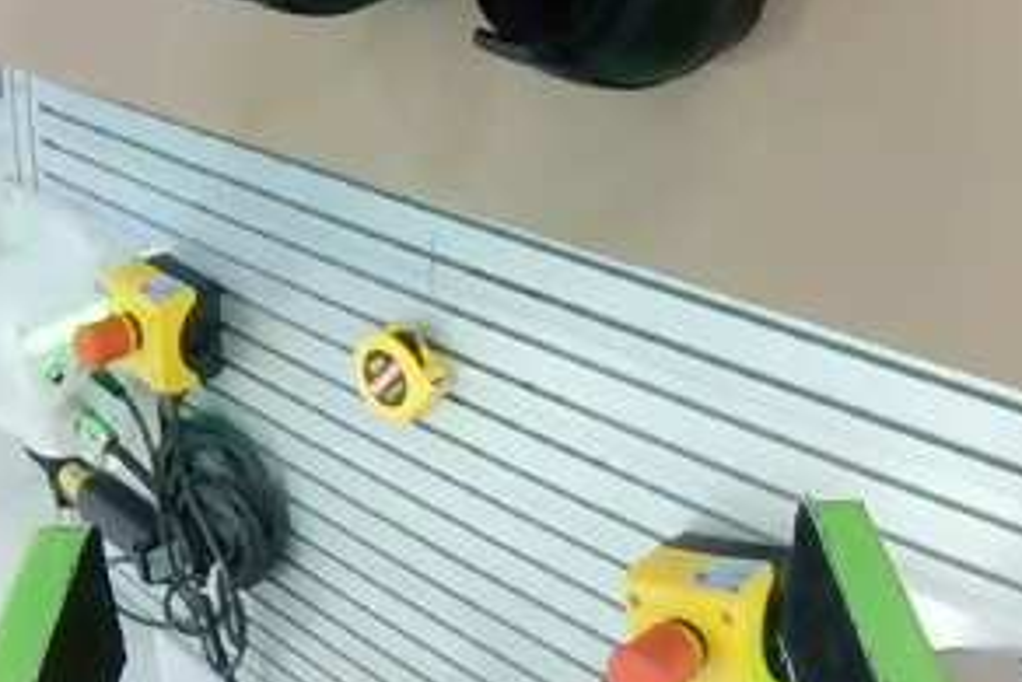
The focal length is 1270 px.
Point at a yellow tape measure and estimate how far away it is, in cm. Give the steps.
Location: (404, 379)
Opposite edges: (365, 341), (432, 407)
Apparent span = √((432 - 365)² + (407 - 341)²) = 94 px
True span ≈ 6.2 cm
Distance = focal length · true span / apparent span = 1270 · 6.2 / 94 = 83.8 cm
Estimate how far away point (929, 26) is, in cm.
37.9
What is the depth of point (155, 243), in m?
0.982
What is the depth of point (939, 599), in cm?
56.9
